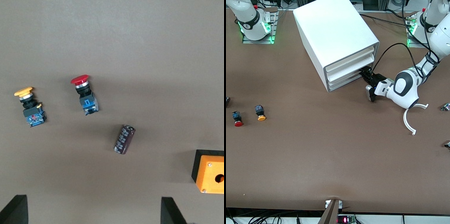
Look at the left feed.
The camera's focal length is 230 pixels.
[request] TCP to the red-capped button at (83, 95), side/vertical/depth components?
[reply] Left 1.7 in, then up 2.9 in, then forward 12.5 in.
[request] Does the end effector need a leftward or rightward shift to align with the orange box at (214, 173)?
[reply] Right.
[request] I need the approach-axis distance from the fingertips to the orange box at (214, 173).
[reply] ~12.3 in.
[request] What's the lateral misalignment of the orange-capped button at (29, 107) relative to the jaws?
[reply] Left 6.2 in.
